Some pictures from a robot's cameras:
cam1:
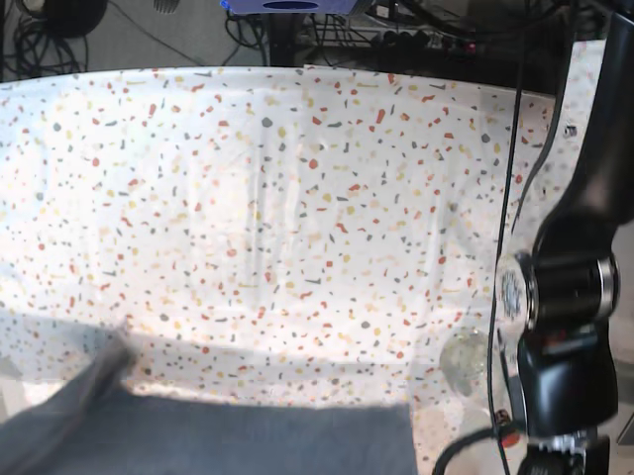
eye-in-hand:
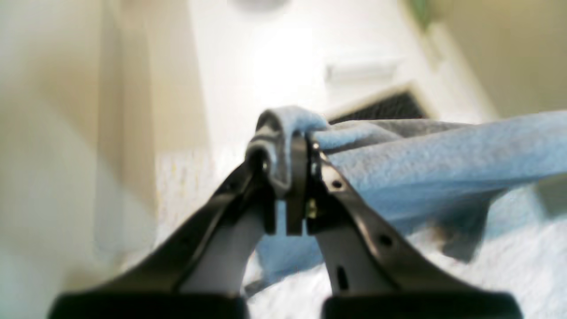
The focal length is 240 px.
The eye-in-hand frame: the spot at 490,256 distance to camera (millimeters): 534
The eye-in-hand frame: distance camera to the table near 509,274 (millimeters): 522
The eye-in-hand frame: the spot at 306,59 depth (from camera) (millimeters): 599
